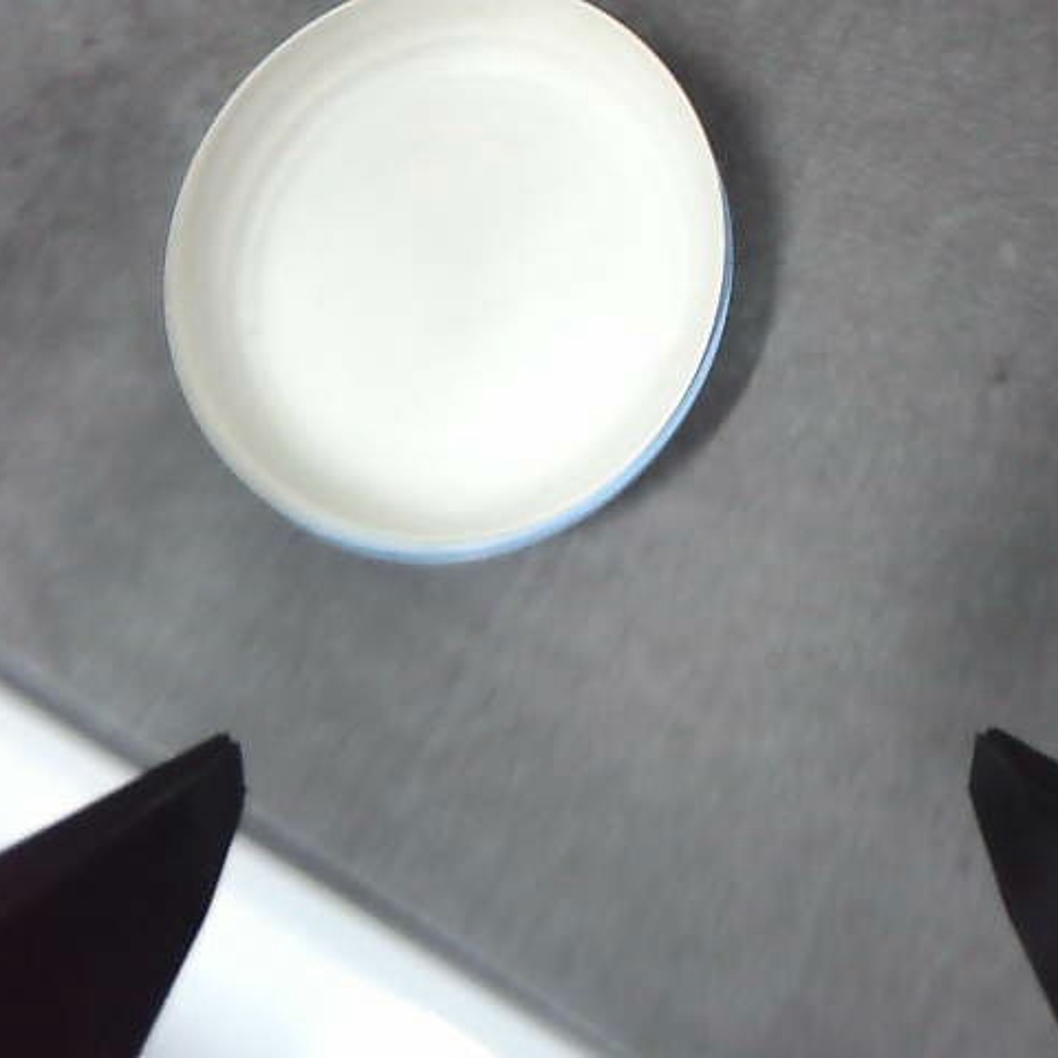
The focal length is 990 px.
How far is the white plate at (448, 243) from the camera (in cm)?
36.3
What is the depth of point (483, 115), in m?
0.372
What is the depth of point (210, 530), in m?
0.389
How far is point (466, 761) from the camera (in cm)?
34.7
